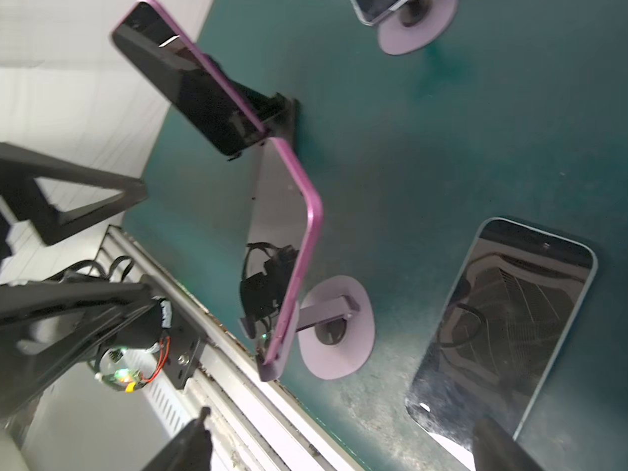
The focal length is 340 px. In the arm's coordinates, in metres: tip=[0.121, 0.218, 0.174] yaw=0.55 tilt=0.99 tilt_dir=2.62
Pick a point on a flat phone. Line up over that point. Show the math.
Flat phone: pixel (504, 329)
Spot straight below the gripper: (482, 403)
Gap right in the picture ≈ 0.020 m
Gap up in the picture ≈ 0.042 m
Picture right, in the arm's axes = (cos(yaw), sin(yaw)) = (cos(0.55), sin(0.55)) = (0.853, 0.523)
Picture up, in the arm's axes = (-sin(yaw), cos(yaw)) = (-0.523, 0.853)
Move = gap right × picture right + gap up × picture up = 0.020 × (0.853, 0.523) + 0.042 × (-0.523, 0.853) = (-0.005, 0.046) m
New position = tip + move = (0.121, 0.218) + (-0.005, 0.046) = (0.116, 0.264) m
Distance to move = √((-0.005)² + 0.046²) = 0.046 m
Lined up already (within 0.02 m)? 0.046 ≥ 0.02, so no
